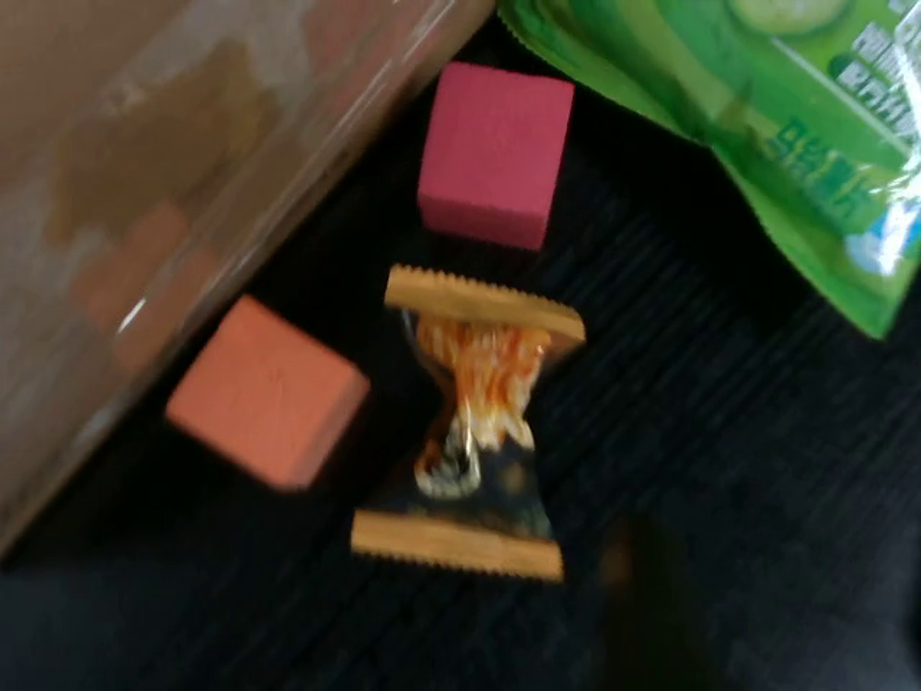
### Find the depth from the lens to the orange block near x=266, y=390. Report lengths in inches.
Approx. 8.6 in.

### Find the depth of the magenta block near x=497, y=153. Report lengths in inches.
Approx. 9.2 in.

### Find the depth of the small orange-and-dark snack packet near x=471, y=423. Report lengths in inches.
Approx. 8.6 in.

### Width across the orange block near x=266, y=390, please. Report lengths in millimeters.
Approx. 43 mm.

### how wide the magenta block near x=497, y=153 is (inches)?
Approx. 1.4 in.

